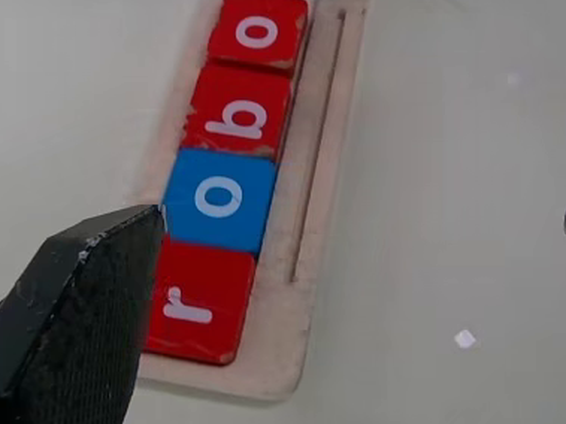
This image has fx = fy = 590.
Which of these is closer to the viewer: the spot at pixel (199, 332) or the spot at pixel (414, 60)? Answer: the spot at pixel (199, 332)
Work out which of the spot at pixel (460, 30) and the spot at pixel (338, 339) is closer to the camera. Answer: the spot at pixel (338, 339)
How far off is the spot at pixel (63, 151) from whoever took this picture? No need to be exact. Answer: 0.20 m
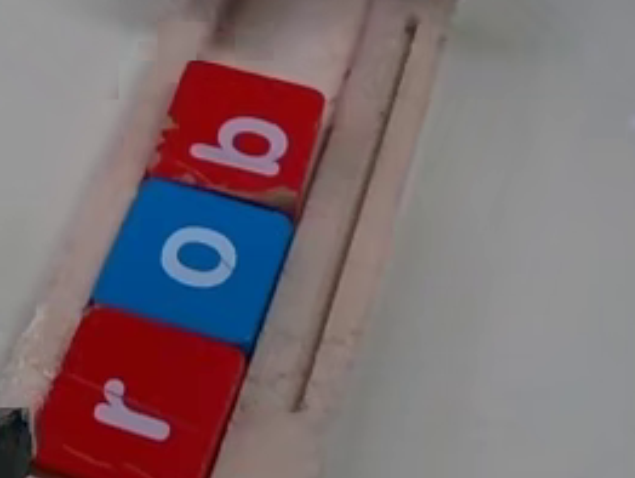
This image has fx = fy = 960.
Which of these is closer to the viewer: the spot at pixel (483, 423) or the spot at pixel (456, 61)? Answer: the spot at pixel (483, 423)
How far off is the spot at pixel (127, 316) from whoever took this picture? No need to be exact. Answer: 0.17 m
